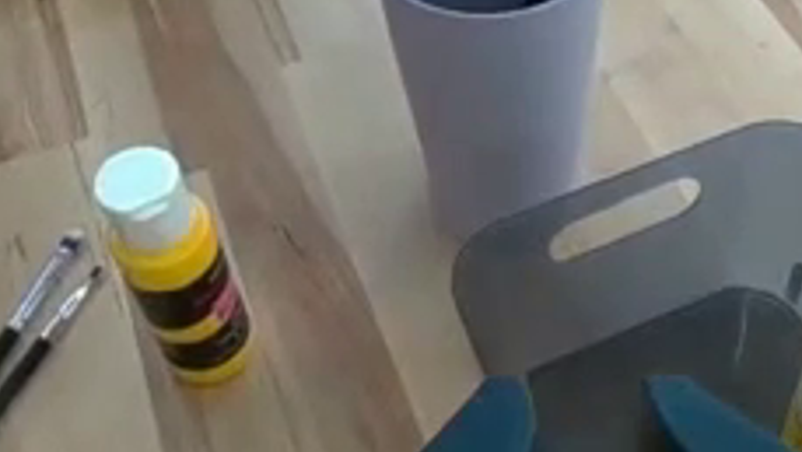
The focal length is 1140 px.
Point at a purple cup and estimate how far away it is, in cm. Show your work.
Position in the image: (495, 57)
Opposite edges: (401, 71), (595, 23)
Span in the image = √((595 − 401)² + (71 − 23)²) = 200 px
Real span ≈ 6.5 cm
Distance from the camera = focal length × real span ÷ span in the image = 1140 × 6.5 ÷ 200 = 37.0 cm
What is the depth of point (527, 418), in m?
0.091
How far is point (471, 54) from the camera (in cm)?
35.2
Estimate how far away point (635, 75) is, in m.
0.503
